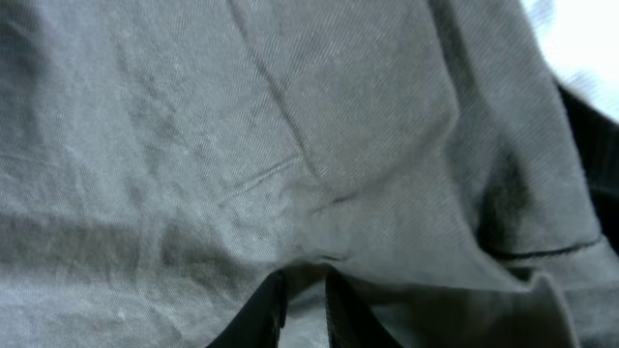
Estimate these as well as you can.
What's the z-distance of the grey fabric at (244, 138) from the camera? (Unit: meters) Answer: 0.093 meters.
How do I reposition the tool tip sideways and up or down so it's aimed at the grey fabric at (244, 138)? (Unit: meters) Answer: Slide 0.018 meters to the left and 0.042 meters up.
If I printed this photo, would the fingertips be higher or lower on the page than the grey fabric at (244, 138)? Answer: The fingertips are lower in the photo.
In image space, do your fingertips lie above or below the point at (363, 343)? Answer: The fingertips appear above the point at (363, 343) in the photo.
